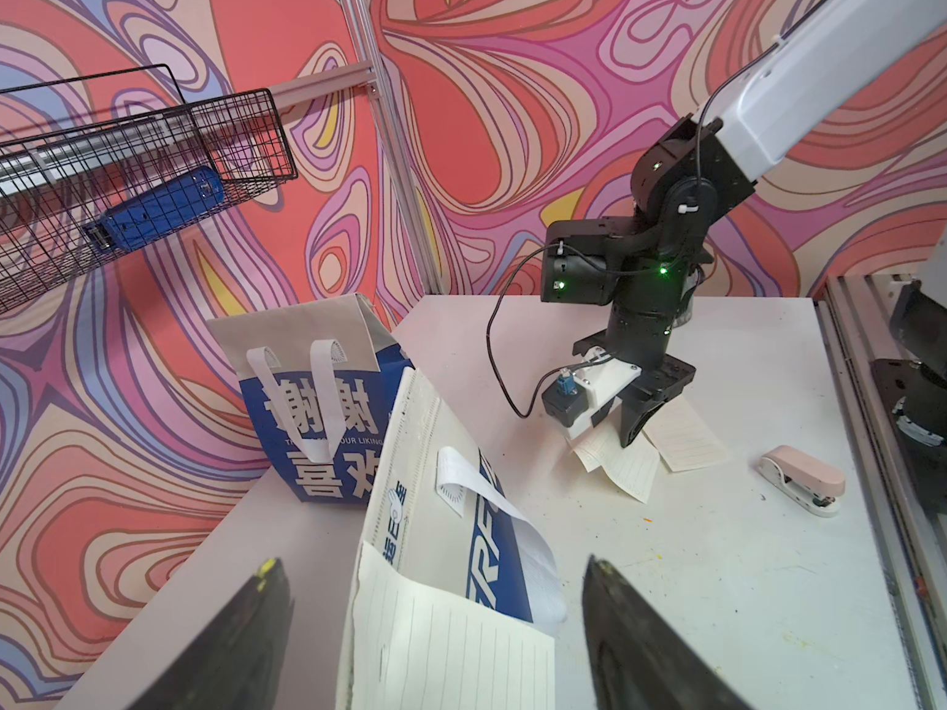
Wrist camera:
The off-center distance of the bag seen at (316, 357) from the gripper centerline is 4.5 inches left.
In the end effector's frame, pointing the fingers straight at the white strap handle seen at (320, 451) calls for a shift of 5.1 inches left and 9.2 inches down.
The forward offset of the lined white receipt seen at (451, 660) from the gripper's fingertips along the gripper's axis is 1.7 inches.
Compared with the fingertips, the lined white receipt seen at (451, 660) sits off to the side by 0.3 inches right.
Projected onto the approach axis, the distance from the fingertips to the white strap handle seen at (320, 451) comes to 12.7 inches.
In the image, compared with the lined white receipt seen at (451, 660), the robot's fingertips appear higher.
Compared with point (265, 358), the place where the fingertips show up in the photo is lower.
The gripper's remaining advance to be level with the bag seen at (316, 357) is 11.9 inches.
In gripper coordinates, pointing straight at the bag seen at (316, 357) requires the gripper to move down.
